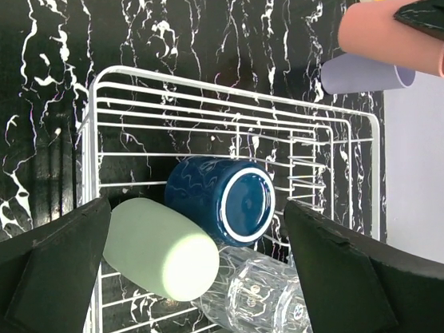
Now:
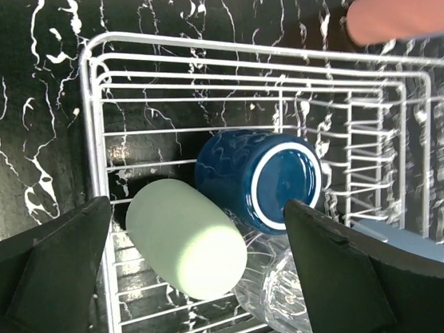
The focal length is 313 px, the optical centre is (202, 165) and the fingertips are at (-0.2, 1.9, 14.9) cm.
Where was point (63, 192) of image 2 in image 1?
[38, 208]
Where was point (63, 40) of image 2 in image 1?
[51, 65]
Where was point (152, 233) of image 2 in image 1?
[132, 244]
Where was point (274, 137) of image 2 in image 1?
[240, 162]
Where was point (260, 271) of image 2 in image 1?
[221, 281]
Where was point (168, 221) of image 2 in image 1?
[151, 232]
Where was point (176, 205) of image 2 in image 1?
[156, 218]
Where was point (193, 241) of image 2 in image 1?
[176, 248]
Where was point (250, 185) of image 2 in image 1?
[220, 202]
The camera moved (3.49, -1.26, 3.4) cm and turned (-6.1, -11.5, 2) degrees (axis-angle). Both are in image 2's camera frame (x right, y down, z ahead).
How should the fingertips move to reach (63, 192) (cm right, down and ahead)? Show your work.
Same point in image 1: (38, 208)
Lens distortion: small
Without the rotation = (38, 208) rotated by (6.1, 11.5, -2) degrees = (113, 176)
Shift in x = 113 - 63 = 50 px
Pixels from centre = 113 - 202 = -89 px
Depth = (focal length × move right - pixels from centre × move ahead) / shift = (313 × 3.49 - (-89) × 3.4) / 50 = (1092.37 - (-302.6)) / 50 = 1394.97 / 50 = 27.9 cm
Right of the camera ≈ -12.5 cm
Down from the camera ≈ 2.5 cm
Offset = (right, down, depth) - fingertips = (-12.5, 2.5, 27.9) - (-0.2, 1.9, 14.9) = (-12.3, 0.6, 13.0) cm
Is that point where the fingertips would close? no
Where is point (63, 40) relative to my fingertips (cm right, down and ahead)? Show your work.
Same point in image 1: (51, 65)
Lens distortion: small
Without the rotation = (51, 65) rotated by (6.1, 11.5, -2) degrees = (115, 40)
Shift in x = 115 - 63 = 52 px
Pixels from centre = 115 - 202 = -87 px
Depth = (focal length × move right - pixels from centre × move ahead) / shift = (313 × 3.49 - (-87) × 3.4) / 52 = (1092.37 - (-295.8)) / 52 = 1388.17 / 52 = 26.7 cm
Right of the camera ≈ -12.0 cm
Down from the camera ≈ -10.8 cm
Offset = (right, down, depth) - fingertips = (-12.0, -10.8, 26.7) - (-0.2, 1.9, 14.9) = (-11.8, -12.7, 11.8) cm
Is that point where the fingertips would close? no
